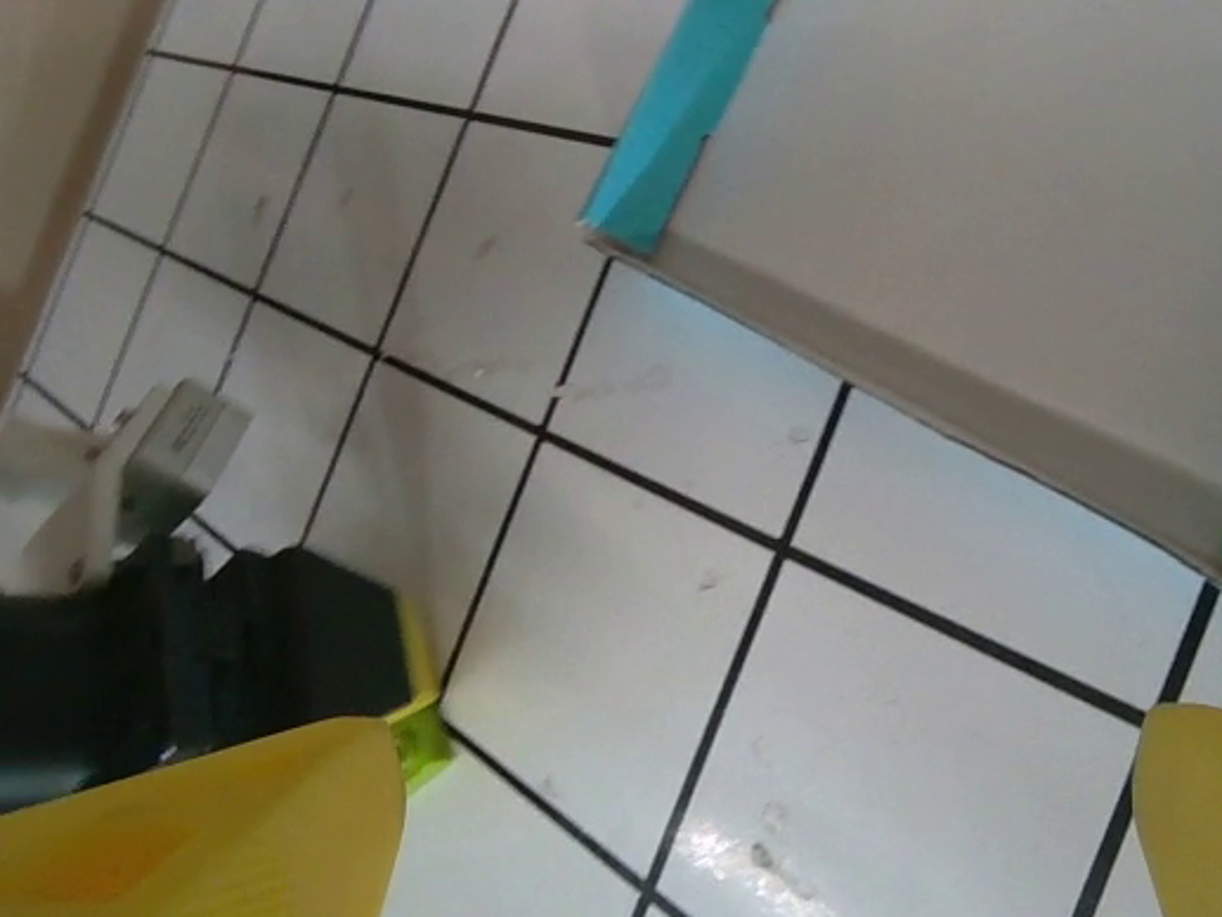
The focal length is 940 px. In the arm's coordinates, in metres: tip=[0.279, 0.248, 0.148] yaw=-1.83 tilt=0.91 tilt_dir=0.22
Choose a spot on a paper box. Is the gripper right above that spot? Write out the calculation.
Paper box: at (1050, 194)
Where the gripper would land: (1078, 730)
Gap right in the picture ≈ 0.011 m (measured parallel to the ground, though from here the point appears left of the landing spot)
Gap up in the picture ≈ 0.128 m
Picture right, in the arm's axes = (cos(yaw), sin(yaw)) = (cos(-1.83), sin(-1.83)) = (-0.256, -0.967)
Picture up, in the arm's axes = (-sin(yaw), cos(yaw)) = (0.967, -0.256)
Move = gap right · picture right + gap up · picture up = 0.011 · (-0.256, -0.967) + 0.128 · (0.967, -0.256) = (0.121, -0.043) m
Goal = tip + move = (0.279, 0.248) + (0.121, -0.043) = (0.400, 0.205) m
Distance to move = √(0.121² + (-0.043)²) = 0.128 m
Lined up (within 0.02 m)? 0.128 ≥ 0.02, so no
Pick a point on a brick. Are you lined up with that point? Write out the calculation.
Brick: at (417, 733)
Where the gripper would land: (1078, 730)
Gap right in the picture ≈ -0.202 m
Gap up in the picture ≈ 0.001 m
Picture right, in the arm's axes = (cos(yaw), sin(yaw)) = (cos(-1.83), sin(-1.83)) = (-0.256, -0.967)
Picture up, in the arm's axes = (-sin(yaw), cos(yaw)) = (0.967, -0.256)
Move = gap right · picture right + gap up · picture up = -0.202 · (-0.256, -0.967) + 0.001 · (0.967, -0.256) = (0.053, 0.195) m
Goal = tip + move = (0.279, 0.248) + (0.053, 0.195) = (0.332, 0.443) m
Distance to move = √(0.053² + 0.195²) = 0.202 m
Lined up (within 0.02 m)? 0.202 ≥ 0.02, so no
